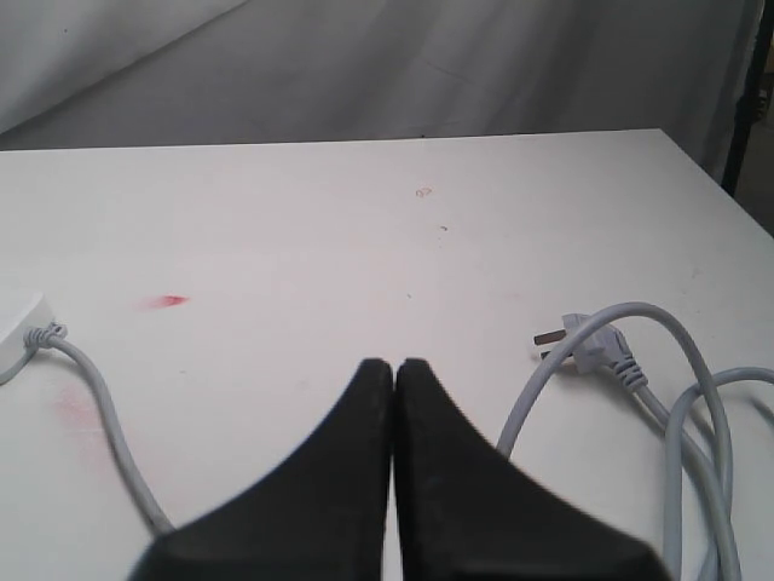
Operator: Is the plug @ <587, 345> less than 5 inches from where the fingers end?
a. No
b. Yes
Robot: a
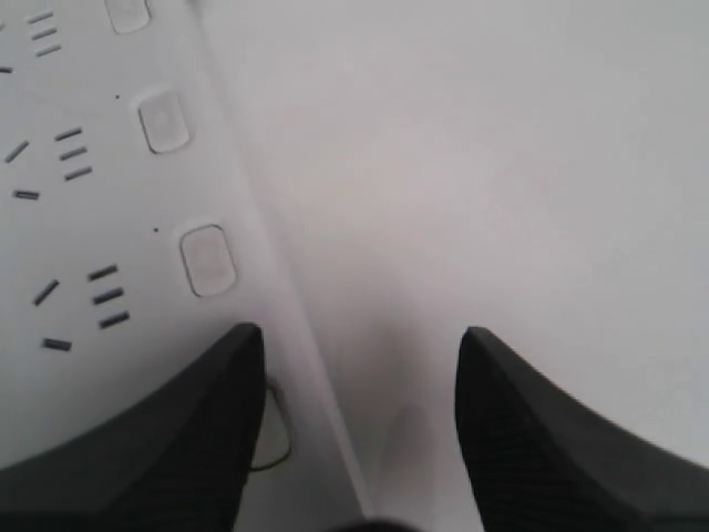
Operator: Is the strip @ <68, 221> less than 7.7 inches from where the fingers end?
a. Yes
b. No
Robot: a
